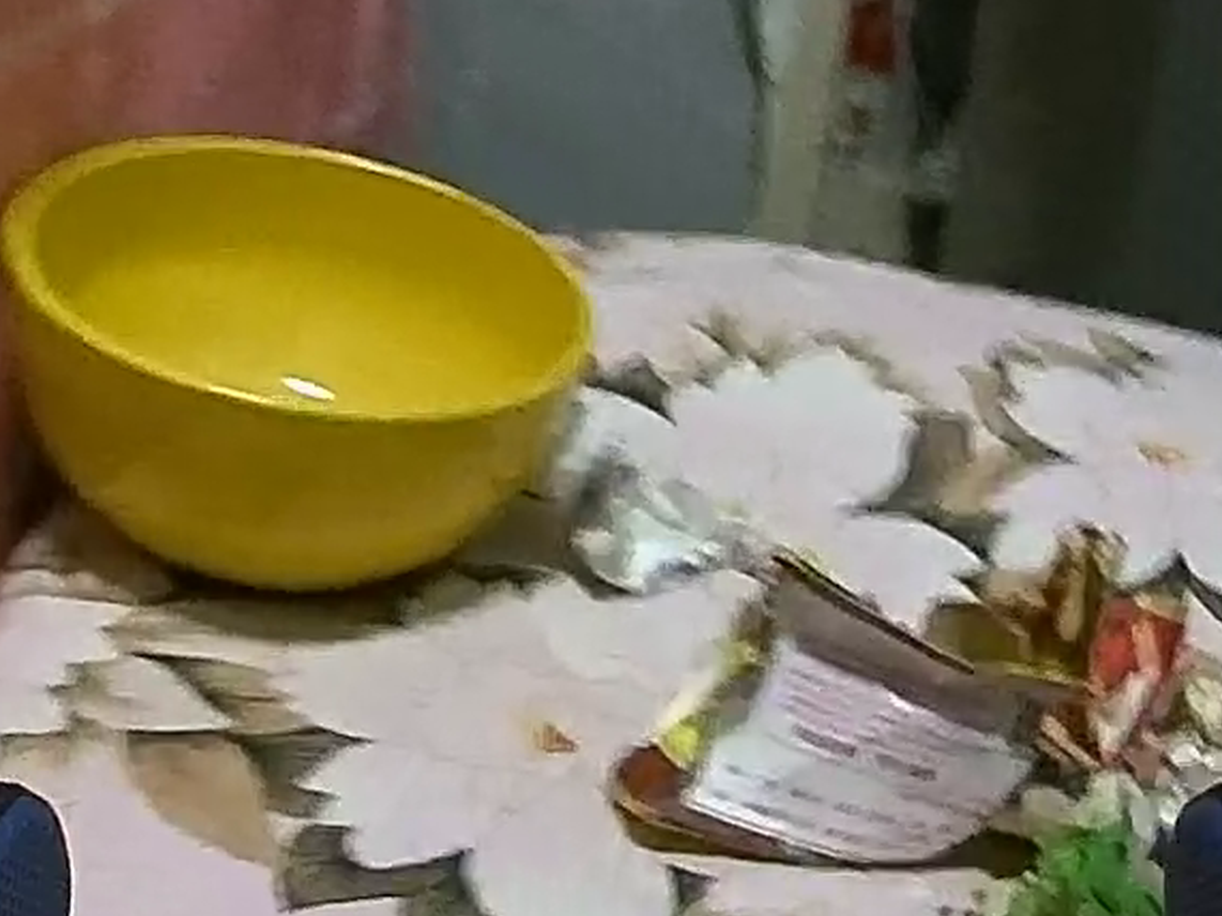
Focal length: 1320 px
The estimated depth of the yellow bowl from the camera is 14.1 inches.
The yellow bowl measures 4.6 inches across.
